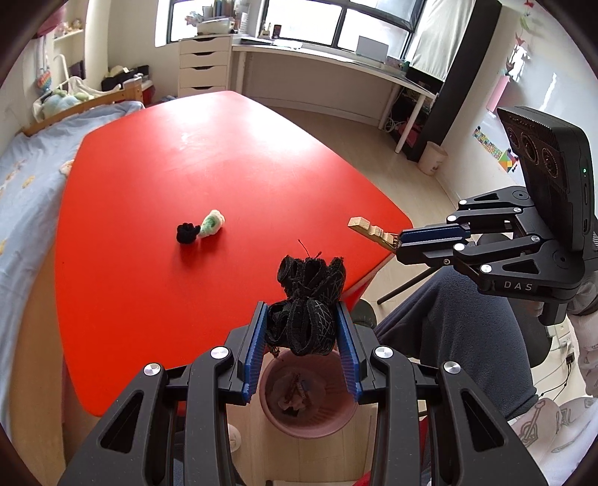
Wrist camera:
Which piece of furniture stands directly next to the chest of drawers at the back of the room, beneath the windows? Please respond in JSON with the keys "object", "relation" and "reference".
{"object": "desk", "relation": "next to", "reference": "chest of drawers"}
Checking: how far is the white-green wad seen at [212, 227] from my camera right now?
Around 24.7 cm
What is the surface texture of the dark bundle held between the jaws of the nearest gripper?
The bundle has a rough, gathered, mesh-like texture.
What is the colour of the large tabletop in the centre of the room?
Bright red
